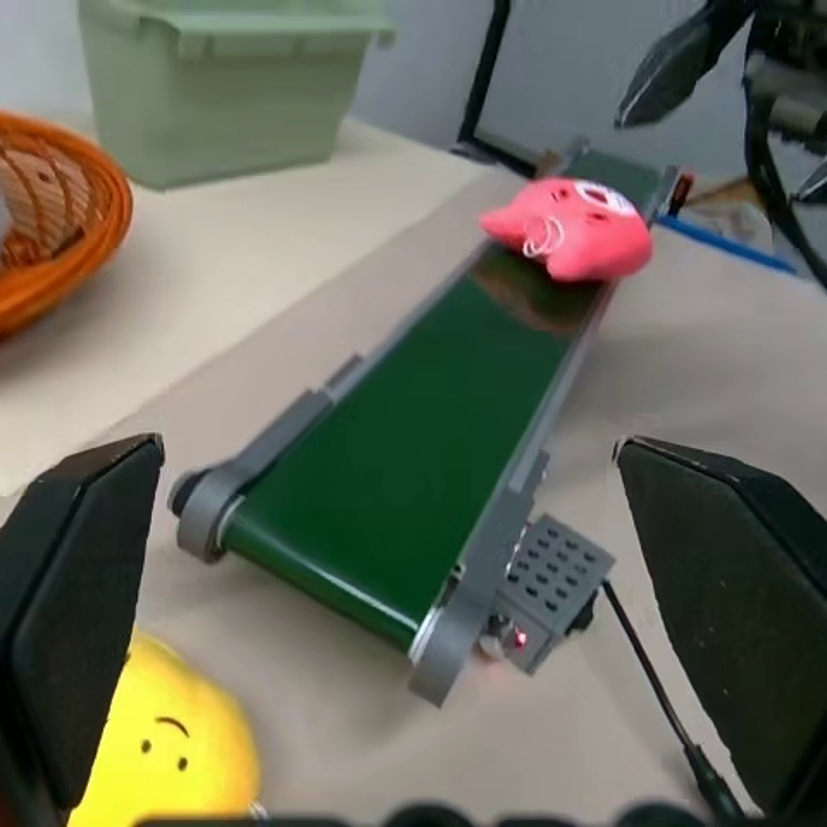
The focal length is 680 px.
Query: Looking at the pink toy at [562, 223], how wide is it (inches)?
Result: 3.2 inches
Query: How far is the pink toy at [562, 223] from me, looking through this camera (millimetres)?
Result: 376 millimetres
